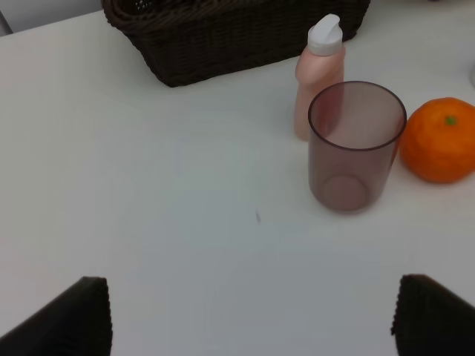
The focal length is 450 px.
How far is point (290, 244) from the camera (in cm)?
38.6
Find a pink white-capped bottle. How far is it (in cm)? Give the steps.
Pixel: (318, 70)
Opposite edges: (295, 76), (343, 79)
Span in pixels = √((343 - 295)² + (79 - 76)²) = 48 px
True span ≈ 4.4 cm
Depth = focal length × true span / span in pixels = 450 × 4.4 / 48 = 41.3 cm
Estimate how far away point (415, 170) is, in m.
0.41
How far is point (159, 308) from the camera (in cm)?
36.1
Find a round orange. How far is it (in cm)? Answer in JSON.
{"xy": [439, 139], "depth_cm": 38.3}
